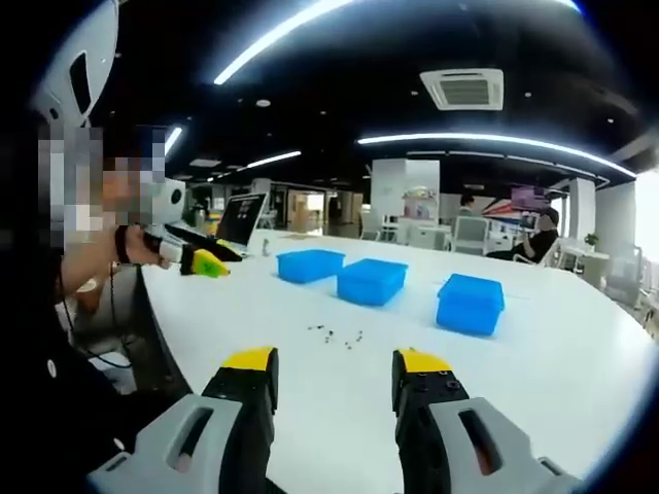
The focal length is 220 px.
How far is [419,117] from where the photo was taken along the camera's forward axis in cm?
256.1

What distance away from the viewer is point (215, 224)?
3.833 feet

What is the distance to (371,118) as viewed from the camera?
2.866m

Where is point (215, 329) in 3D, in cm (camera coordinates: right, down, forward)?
(-17.8, 12.1, 28.1)

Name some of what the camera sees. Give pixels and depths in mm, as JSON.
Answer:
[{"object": "open laptop", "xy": [242, 218], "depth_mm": 840}, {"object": "resistors", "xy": [331, 332], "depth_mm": 311}, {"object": "bins", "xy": [311, 265], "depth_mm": 532}]

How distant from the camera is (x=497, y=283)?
0.372 m

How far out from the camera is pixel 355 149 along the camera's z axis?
4.040 m

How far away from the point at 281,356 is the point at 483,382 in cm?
25.4

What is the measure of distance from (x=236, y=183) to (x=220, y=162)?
673mm

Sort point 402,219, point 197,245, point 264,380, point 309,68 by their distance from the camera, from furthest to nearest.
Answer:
point 402,219
point 309,68
point 197,245
point 264,380

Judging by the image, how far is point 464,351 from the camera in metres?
0.246

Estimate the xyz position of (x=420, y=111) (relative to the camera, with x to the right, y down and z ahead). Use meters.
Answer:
(1.199, -1.910, 2.383)

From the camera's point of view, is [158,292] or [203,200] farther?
[203,200]

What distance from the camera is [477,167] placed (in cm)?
360.3

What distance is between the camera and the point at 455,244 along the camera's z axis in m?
2.403

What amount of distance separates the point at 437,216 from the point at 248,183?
4040 mm

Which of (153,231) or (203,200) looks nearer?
(153,231)

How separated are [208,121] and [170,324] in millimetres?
3891
